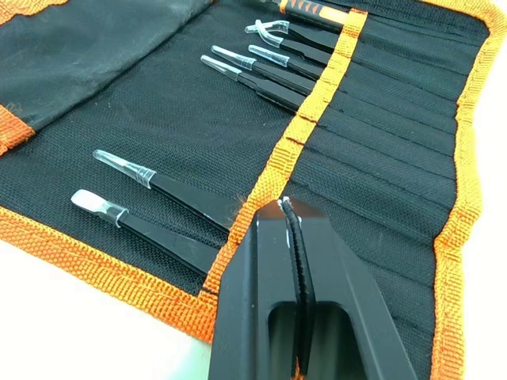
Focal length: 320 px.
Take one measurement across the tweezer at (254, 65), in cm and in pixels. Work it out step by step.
Actual span ≈ 5.4 cm
Endpoints: (211, 47), (311, 89)
Apparent span = √((311 - 211)² + (89 - 47)²) = 108 px
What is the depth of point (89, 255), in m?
0.097
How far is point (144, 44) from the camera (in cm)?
15.1
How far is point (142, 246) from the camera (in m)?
0.101
